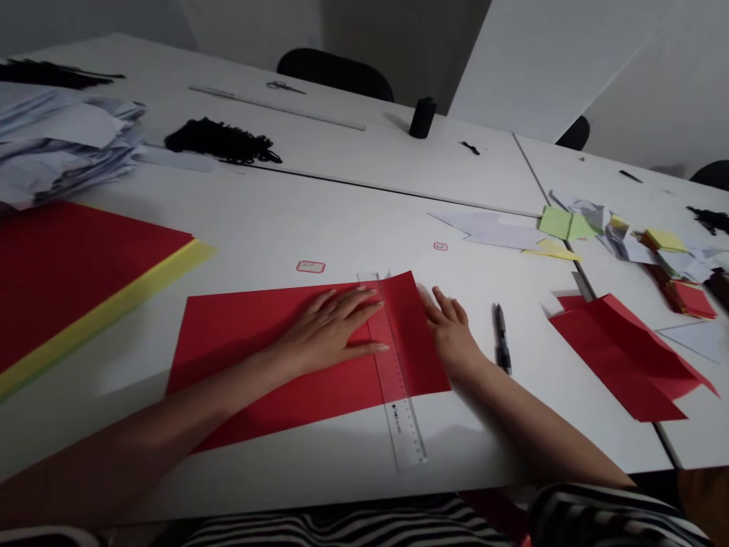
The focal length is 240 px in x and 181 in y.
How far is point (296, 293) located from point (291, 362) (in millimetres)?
133

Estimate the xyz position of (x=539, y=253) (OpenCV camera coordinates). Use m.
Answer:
(0.373, -0.057, 0.447)

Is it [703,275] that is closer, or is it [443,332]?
[443,332]

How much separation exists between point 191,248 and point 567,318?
58.2 cm

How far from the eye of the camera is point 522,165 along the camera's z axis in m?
0.65

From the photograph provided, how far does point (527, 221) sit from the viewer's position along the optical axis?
0.51 m

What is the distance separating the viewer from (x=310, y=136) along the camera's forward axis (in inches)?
22.78

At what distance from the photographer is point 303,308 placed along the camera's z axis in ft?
1.12

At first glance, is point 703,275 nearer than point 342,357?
No

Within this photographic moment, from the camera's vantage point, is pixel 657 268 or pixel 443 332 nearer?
pixel 443 332

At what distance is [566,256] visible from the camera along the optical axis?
446 mm

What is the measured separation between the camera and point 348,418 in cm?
27.1

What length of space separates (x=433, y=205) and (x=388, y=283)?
274 mm

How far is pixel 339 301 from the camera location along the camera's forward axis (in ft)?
1.09

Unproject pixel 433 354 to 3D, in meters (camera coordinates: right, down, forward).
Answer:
(0.085, 0.130, 0.281)

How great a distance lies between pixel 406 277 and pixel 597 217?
1.974 feet

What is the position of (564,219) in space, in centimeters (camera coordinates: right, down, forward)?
(50.5, -18.3, 51.4)

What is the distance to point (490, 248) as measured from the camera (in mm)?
448

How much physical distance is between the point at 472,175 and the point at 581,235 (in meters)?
0.34

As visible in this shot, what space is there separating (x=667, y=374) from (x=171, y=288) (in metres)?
0.70

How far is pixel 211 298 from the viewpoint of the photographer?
362 mm
